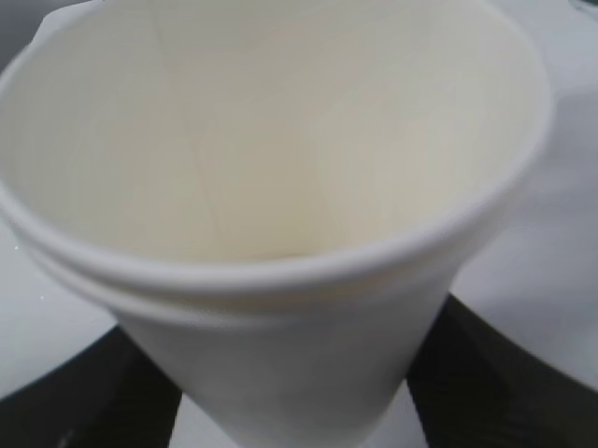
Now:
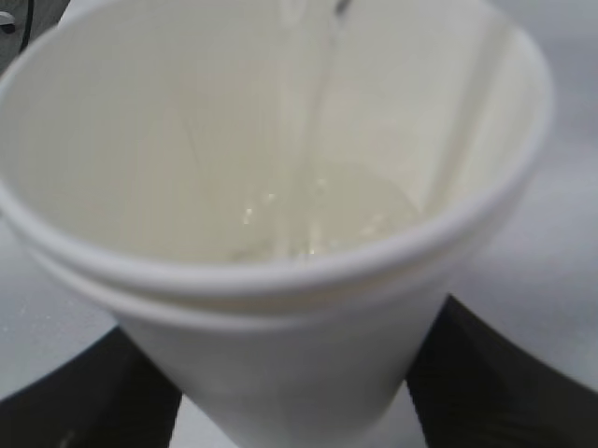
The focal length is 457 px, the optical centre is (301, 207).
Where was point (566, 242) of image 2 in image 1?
[470, 286]
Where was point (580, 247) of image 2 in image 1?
[482, 289]
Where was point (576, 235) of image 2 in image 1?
[477, 279]
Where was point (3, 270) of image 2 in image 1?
out of view
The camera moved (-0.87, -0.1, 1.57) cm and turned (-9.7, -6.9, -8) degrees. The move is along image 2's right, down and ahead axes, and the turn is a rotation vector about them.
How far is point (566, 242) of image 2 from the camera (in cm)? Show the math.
Same point in image 1: (470, 286)
Lens distortion: small
Corrected for the turn = (470, 286) rotated by (9.7, 6.9, 8) degrees = (524, 237)
Disparity in x = 524 − 566 = -42 px
Pixels from centre = 524 − 301 = 223 px
Depth = (focal length × move right − pixels from centre × move ahead) ÷ disparity = (457 × (-0.87) − 223 × 1.57) ÷ (-42) = (-397.59 − 350.11) ÷ (-42) = -747.7 ÷ (-42) = 17.8 cm
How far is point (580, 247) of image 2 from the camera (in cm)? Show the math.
Same point in image 1: (482, 289)
Lens distortion: small
Corrected for the turn = (482, 289) rotated by (9.7, 6.9, 8) degrees = (536, 242)
Disparity in x = 536 − 580 = -44 px
Pixels from centre = 536 − 301 = 235 px
Depth = (focal length × move right − pixels from centre × move ahead) ÷ disparity = (457 × (-0.87) − 235 × 1.57) ÷ (-44) = (-397.59 − 368.95) ÷ (-44) = -766.54 ÷ (-44) = 17.4 cm
